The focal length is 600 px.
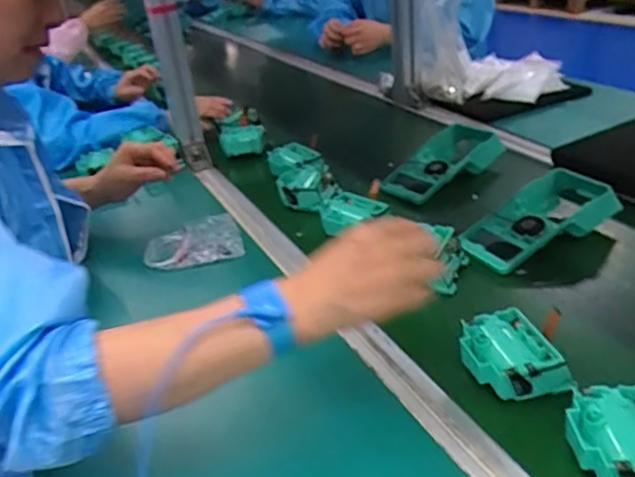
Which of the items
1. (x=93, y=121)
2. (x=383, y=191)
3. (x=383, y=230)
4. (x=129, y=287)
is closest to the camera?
(x=383, y=230)

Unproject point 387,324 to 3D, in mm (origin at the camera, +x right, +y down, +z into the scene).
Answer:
(74, 92, 642)

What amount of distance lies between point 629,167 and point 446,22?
0.502 meters

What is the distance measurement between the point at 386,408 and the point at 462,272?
0.231 m

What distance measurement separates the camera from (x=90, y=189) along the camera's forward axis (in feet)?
2.602

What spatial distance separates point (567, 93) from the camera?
117.4cm

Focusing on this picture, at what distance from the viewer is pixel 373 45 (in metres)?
1.770

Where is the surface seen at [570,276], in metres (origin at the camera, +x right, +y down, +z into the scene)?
(0.287, 0.043, 0.701)

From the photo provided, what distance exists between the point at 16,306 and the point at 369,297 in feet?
0.819

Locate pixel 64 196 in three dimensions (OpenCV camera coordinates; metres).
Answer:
(-0.299, -0.049, 0.690)

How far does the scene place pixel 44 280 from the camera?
40.1 cm

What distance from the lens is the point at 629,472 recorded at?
408 mm

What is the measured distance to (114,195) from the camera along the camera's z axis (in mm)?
820

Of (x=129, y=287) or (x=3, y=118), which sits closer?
(x=3, y=118)

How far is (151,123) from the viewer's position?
1.173 meters

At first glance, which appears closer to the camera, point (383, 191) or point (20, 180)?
point (20, 180)

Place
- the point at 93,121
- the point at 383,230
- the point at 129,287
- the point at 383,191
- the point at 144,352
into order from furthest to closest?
1. the point at 93,121
2. the point at 383,191
3. the point at 129,287
4. the point at 383,230
5. the point at 144,352

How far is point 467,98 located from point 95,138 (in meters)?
0.738

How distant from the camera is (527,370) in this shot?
49.1cm

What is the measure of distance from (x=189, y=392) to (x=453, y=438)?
0.213m

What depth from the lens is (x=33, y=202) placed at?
0.622m

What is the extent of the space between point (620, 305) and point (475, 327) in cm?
22.2

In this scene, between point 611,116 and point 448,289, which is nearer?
point 448,289
